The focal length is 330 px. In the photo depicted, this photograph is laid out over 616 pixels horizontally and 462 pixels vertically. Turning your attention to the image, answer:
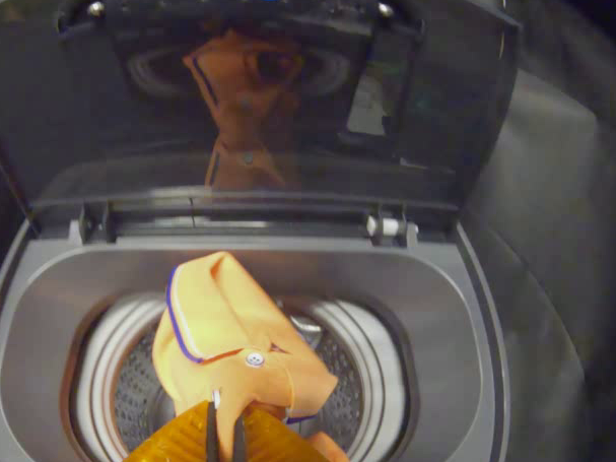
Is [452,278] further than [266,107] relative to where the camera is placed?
Yes

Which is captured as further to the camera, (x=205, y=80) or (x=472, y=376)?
(x=472, y=376)

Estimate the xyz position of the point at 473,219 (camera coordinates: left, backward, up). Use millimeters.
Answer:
(-134, -237, 15)

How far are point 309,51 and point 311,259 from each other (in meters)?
0.16

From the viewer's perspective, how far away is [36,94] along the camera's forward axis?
0.441ft

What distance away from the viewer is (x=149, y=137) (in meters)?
0.18

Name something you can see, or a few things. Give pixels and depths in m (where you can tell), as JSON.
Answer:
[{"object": "lid hinges", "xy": [388, 227], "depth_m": 0.245}, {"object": "orange garment", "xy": [231, 336]}, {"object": "top-loading washing machine", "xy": [27, 363], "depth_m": 0.146}, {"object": "grey top deck", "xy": [443, 351], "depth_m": 0.223}]

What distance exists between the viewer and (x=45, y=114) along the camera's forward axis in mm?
148

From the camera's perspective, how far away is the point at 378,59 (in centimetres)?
16.3

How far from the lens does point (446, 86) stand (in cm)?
17.7

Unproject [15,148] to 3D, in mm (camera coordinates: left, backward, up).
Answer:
(199, -157, 81)

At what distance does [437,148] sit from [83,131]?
0.780ft

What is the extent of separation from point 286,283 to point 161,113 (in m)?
0.17

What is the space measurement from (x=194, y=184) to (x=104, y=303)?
0.454ft

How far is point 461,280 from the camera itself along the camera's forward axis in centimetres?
23.1

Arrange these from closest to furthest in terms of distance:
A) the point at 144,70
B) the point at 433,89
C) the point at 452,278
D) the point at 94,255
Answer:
the point at 144,70
the point at 433,89
the point at 94,255
the point at 452,278

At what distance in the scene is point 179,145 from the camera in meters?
0.19

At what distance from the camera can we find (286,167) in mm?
217
